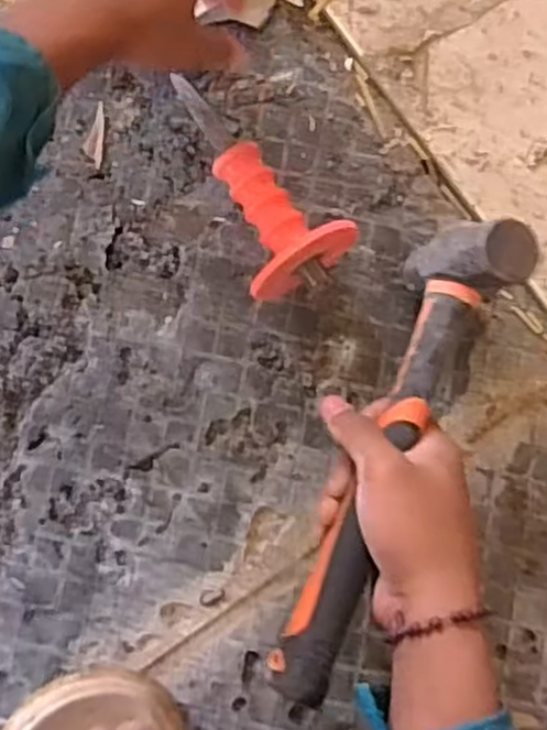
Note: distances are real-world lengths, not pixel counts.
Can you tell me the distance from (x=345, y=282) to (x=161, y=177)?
147 mm

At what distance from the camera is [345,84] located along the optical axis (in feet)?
1.80

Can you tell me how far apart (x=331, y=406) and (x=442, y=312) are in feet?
0.28

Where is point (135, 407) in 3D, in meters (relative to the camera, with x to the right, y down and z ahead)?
(-0.094, 0.027, 0.547)

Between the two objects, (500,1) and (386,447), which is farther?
(500,1)

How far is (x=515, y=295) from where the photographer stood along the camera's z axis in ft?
1.83

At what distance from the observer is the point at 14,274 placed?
0.54 meters

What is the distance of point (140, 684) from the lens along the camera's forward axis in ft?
1.74

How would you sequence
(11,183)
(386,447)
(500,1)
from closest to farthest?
(11,183) < (386,447) < (500,1)

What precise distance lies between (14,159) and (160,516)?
280 mm

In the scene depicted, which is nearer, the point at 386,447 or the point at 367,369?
the point at 386,447

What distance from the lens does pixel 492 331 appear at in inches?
22.01

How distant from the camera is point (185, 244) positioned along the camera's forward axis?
54.6 centimetres

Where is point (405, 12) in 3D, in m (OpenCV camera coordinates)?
(0.094, -0.248, 0.539)

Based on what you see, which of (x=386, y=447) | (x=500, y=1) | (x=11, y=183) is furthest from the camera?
(x=500, y=1)

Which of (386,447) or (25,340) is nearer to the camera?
(386,447)

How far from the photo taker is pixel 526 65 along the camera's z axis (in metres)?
0.55

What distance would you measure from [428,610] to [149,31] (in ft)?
1.08

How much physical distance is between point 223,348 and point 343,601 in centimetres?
17.7

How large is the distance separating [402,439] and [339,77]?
25.6 cm

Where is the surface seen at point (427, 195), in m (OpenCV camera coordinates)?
(0.107, -0.119, 0.555)

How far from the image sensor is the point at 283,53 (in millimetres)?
547

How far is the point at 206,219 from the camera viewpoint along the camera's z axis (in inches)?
21.59
